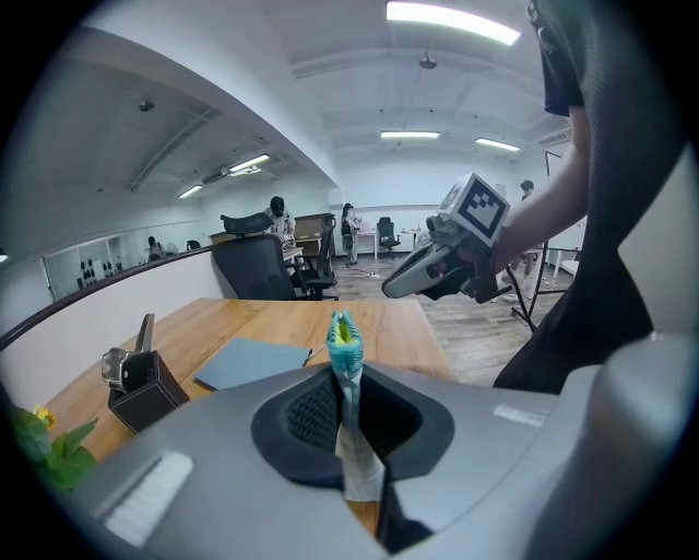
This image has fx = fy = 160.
<question>What's the as-the-crow-flies distance from pixel <369, 198> to the spot located at <345, 357>?</question>
<answer>4.34 m.</answer>
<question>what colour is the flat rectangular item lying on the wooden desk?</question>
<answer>It's a greyish blue.</answer>
<question>Depth reading at pixel <369, 198>?</question>
<answer>3.89 m.</answer>
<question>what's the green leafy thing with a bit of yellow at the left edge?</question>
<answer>a plant with a yellow flower</answer>
<question>Estimate how far from the lens the spot located at <345, 357> is.</question>
<answer>0.09 m.</answer>
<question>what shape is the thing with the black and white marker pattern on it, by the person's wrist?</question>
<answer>It's shaped like a cube.</answer>
